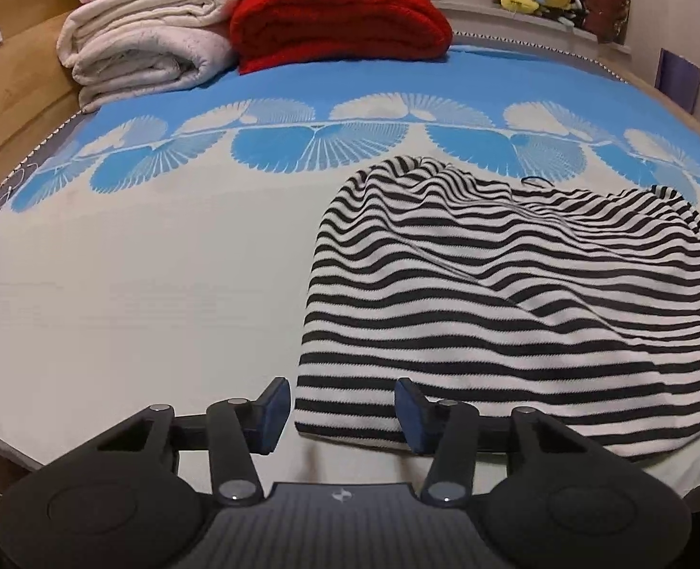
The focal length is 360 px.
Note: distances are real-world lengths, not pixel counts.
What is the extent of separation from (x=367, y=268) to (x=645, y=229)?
0.29 m

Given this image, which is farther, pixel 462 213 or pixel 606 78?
pixel 606 78

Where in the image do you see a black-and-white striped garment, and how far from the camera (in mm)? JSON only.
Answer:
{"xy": [512, 305], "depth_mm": 213}

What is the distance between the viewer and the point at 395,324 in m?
0.23

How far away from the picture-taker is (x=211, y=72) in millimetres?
774

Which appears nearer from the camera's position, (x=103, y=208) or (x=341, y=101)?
(x=103, y=208)

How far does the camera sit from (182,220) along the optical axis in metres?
0.39

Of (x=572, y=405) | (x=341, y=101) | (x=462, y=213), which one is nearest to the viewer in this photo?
(x=572, y=405)

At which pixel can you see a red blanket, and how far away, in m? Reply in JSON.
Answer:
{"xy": [340, 17], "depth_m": 0.694}

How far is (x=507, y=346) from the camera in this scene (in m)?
0.20

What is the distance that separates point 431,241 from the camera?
0.28 metres

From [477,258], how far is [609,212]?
187 mm

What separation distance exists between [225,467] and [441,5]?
1.53 m

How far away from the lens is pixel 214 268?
331 millimetres

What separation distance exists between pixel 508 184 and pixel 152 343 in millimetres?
399

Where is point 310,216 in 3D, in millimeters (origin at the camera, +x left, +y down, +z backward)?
(42, -72, -371)

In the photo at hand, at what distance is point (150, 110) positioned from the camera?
701 mm

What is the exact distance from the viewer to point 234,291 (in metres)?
0.31

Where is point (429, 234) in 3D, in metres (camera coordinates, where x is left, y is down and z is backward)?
(-0.064, -0.041, -0.280)
